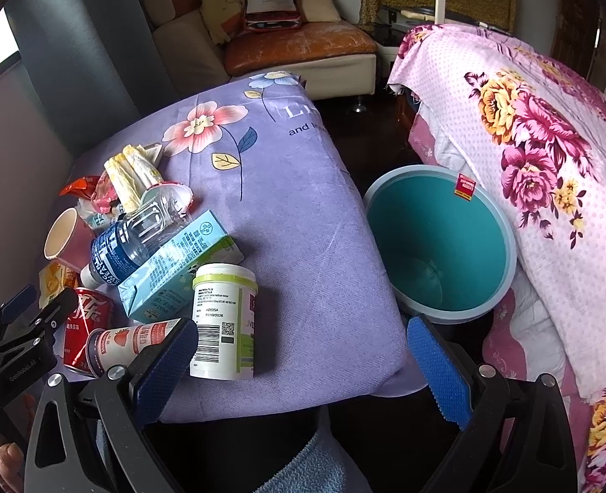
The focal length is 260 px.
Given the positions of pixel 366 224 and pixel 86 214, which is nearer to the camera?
pixel 366 224

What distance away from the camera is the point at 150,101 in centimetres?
63.2

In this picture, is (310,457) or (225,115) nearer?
(310,457)

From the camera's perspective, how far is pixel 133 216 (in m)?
0.218

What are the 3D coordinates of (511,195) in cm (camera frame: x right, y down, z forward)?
(35.5, -8.6, 32.0)

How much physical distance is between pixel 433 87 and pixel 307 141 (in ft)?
1.311

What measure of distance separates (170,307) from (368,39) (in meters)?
1.165

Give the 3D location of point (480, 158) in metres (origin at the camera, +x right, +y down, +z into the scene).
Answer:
(0.345, -0.172, 0.387)

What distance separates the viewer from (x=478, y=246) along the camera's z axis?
0.348 m

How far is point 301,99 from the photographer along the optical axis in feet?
1.244

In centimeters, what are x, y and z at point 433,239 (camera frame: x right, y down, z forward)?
(25.3, -1.4, 45.0)

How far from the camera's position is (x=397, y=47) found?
0.958 metres

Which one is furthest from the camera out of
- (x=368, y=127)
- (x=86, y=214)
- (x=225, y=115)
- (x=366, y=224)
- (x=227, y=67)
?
(x=368, y=127)

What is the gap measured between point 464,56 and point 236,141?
498 millimetres

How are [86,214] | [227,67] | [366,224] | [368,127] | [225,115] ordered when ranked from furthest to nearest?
[368,127]
[227,67]
[225,115]
[86,214]
[366,224]

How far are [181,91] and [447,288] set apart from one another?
1.132 m

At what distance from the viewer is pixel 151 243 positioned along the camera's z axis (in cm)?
22.2

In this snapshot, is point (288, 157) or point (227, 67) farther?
point (227, 67)

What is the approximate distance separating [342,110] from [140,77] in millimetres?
957

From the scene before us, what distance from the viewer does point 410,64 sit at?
493 millimetres

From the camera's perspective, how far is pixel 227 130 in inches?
14.35

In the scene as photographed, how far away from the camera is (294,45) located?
792 millimetres

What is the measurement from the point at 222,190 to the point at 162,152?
0.550ft
